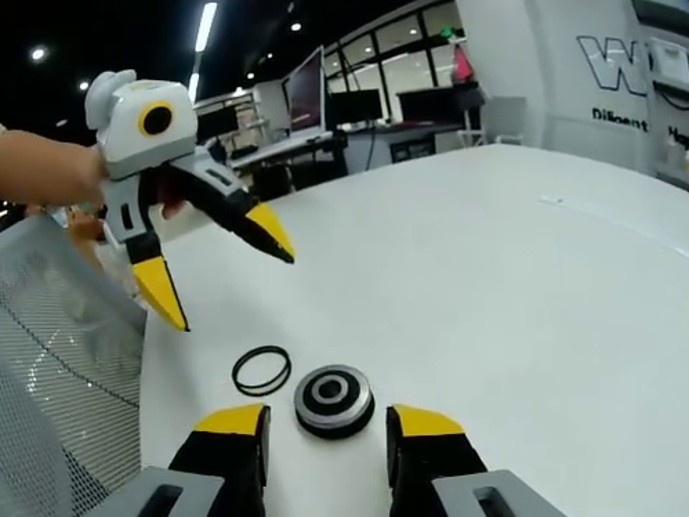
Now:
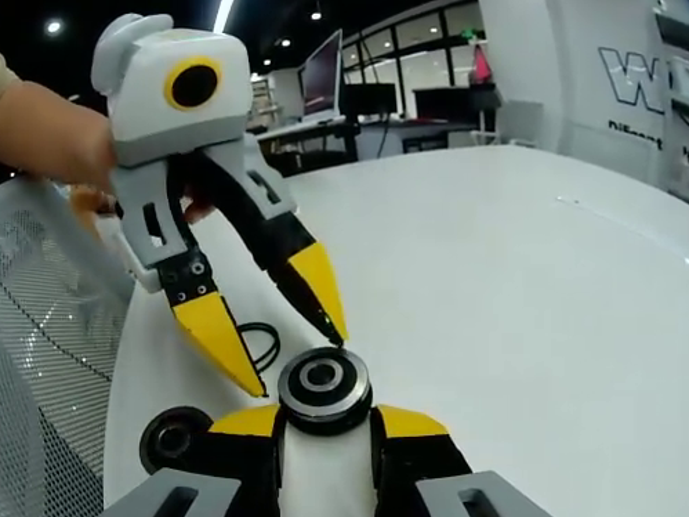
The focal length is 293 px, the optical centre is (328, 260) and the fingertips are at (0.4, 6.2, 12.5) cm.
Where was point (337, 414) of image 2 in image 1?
[344, 422]
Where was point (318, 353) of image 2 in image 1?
[326, 370]
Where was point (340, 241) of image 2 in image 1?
[336, 258]
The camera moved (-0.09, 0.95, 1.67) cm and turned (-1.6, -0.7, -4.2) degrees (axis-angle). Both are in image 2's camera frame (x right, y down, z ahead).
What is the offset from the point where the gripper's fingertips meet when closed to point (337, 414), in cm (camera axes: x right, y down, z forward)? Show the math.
Same point in image 1: (344, 422)
Lens distortion: too large to triangulate
Estimated depth: about 10.7 cm
Right of the camera: about 0.4 cm
Down from the camera: about 6.2 cm
Offset = (right, down, depth) - fingertips = (0.4, 6.2, 10.7) - (0.4, 6.2, 12.5) = (0.0, 0.0, -1.8) cm
Would the fingertips close on that exact spot? yes
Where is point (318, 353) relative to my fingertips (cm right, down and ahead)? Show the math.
Same point in image 1: (326, 370)
Lens distortion: small
Corrected for the turn = (326, 370) rotated by (1.6, 0.7, 4.2) degrees = (322, 360)
Disparity in y = 360 - 353 = 7 px, too small to triangulate
Estimated depth: about 13.3 cm
Right of the camera = (x - centre x) * depth / focal length = (318 - 328) * 13.3 / 293 = -0.5 cm
Down from the camera = (y - centre y) * depth / focal length = (353 - 260) * 13.3 / 293 = 4.2 cm
Offset = (right, down, depth) - fingertips = (-0.5, 4.2, 13.3) - (0.4, 6.2, 12.5) = (-0.9, -2.0, 0.8) cm
Would the fingertips close on that exact spot? no
